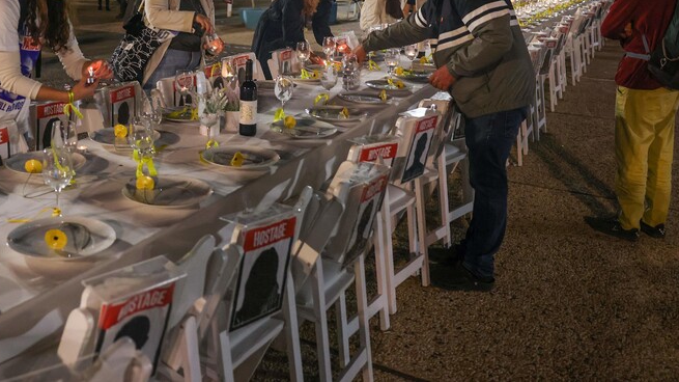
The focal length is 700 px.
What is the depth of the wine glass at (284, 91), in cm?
373.0
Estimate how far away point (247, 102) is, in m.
3.277
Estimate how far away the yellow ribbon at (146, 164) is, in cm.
261.9
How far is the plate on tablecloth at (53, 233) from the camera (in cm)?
201.0
